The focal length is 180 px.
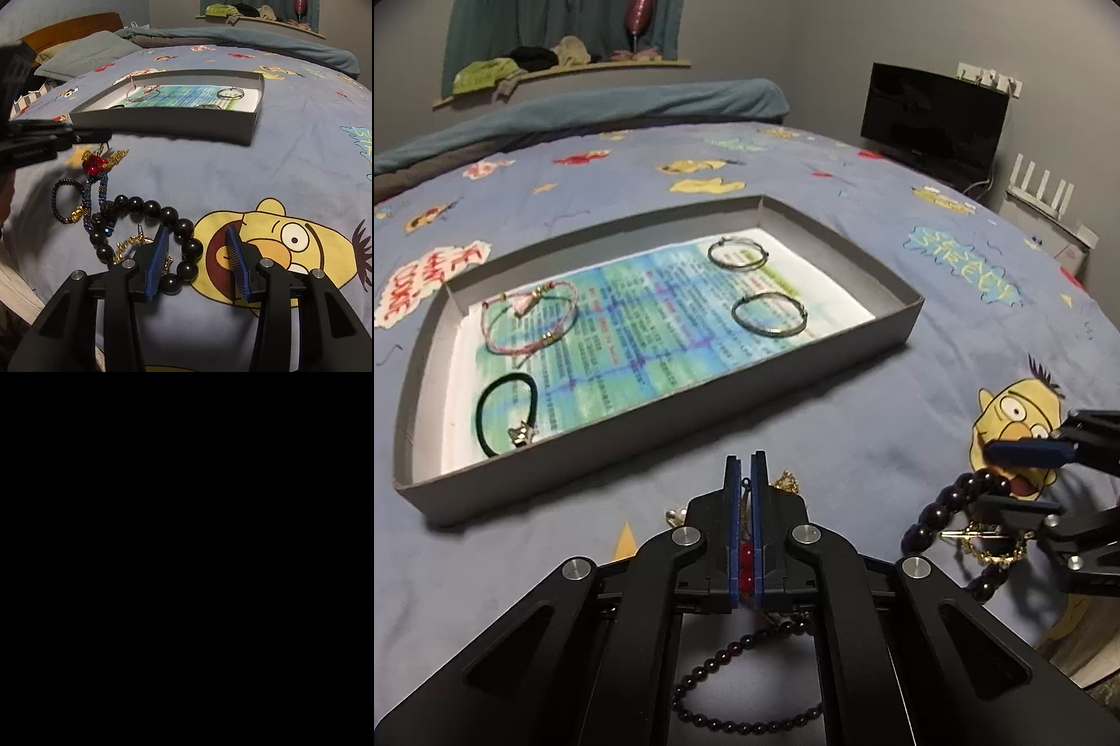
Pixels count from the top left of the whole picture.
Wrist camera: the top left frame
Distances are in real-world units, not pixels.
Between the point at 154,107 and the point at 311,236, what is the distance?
0.186 metres

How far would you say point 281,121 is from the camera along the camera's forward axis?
192 mm

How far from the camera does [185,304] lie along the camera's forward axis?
9.7cm

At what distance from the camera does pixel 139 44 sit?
39.11 inches

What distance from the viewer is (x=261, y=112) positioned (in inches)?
8.23

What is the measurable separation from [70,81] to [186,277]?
0.921 m

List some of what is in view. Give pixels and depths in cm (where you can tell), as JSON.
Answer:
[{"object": "large black bead bracelet", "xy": [152, 208]}, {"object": "gold chain", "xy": [129, 242]}, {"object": "bedspread", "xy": [297, 160], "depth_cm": 14.3}]

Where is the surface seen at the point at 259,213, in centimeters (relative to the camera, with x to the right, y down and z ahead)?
(5.4, 2.0, 12.2)

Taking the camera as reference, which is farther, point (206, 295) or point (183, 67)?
point (183, 67)

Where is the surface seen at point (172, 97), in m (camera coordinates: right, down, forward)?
(-0.025, -0.152, 0.278)

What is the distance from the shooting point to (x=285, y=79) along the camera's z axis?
13.47 inches

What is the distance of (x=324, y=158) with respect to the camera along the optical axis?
0.142 m

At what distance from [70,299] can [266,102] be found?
30.4 cm

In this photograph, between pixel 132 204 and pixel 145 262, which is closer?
pixel 145 262

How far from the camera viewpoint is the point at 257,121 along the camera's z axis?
0.192 metres

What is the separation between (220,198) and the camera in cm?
13.4

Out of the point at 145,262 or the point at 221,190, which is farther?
the point at 221,190

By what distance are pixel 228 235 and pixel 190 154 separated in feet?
0.283
